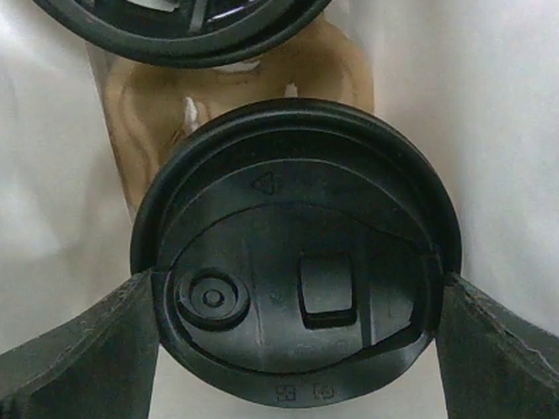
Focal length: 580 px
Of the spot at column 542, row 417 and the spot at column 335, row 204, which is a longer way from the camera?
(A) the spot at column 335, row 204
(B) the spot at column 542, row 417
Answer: (A) the spot at column 335, row 204
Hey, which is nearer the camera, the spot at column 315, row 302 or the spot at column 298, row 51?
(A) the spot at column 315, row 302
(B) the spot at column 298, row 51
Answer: (A) the spot at column 315, row 302
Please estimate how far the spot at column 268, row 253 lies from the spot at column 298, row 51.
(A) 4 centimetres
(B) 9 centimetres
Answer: (B) 9 centimetres
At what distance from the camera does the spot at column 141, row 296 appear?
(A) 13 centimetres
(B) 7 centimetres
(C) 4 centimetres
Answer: (A) 13 centimetres
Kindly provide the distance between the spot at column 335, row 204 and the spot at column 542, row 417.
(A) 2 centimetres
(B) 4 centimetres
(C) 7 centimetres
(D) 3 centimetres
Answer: (C) 7 centimetres
